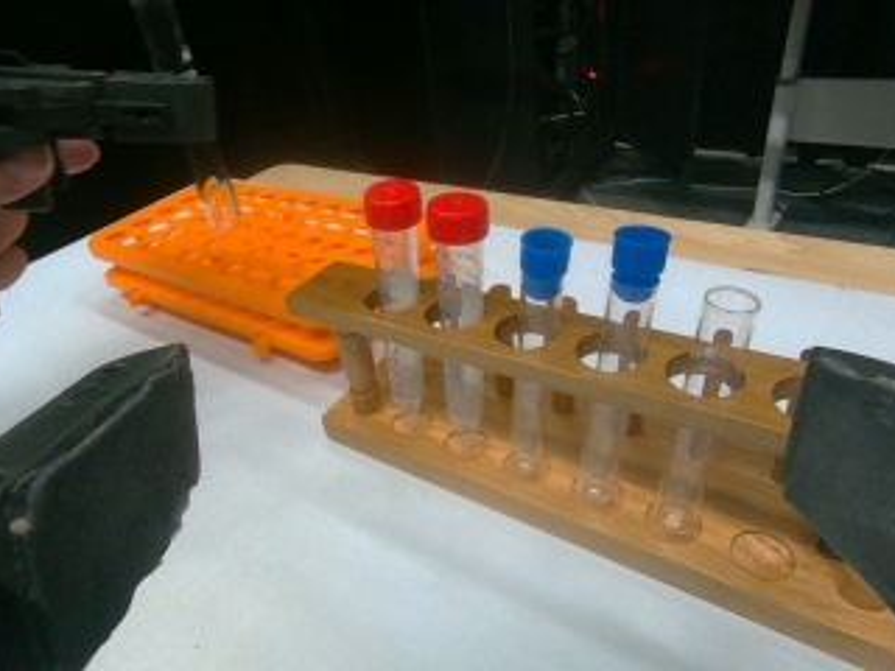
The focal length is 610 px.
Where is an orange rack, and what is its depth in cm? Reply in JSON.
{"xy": [194, 272], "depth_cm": 37.9}
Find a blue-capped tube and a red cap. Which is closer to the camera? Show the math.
Blue-capped tube: at (639, 241), depth ≈ 17.5 cm
Red cap: at (460, 211), depth ≈ 19.6 cm
Depths: 17.5 < 19.6
Closer to the camera: blue-capped tube
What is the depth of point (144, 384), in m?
0.07
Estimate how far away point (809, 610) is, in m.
0.19
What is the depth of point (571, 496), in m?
0.24
